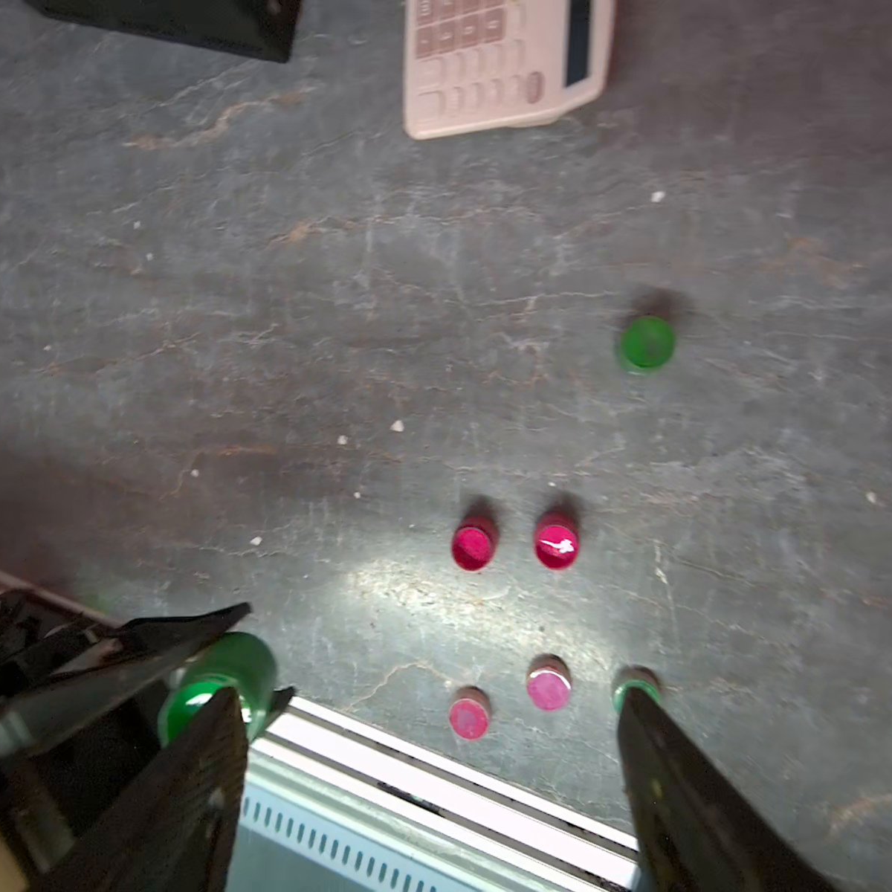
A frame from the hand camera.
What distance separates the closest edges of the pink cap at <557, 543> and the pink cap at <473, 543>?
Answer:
3.1 cm
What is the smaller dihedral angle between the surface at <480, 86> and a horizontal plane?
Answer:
11 degrees
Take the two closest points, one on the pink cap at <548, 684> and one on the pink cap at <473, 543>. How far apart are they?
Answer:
8.4 cm
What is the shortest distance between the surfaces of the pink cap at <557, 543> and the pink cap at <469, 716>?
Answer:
12.1 cm
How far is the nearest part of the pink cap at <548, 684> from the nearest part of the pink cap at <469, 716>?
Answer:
3.6 cm
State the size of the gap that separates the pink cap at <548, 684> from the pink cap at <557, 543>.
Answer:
7.7 cm
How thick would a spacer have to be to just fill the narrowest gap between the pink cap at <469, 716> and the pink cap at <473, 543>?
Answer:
10.3 cm
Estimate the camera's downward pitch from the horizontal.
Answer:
77 degrees
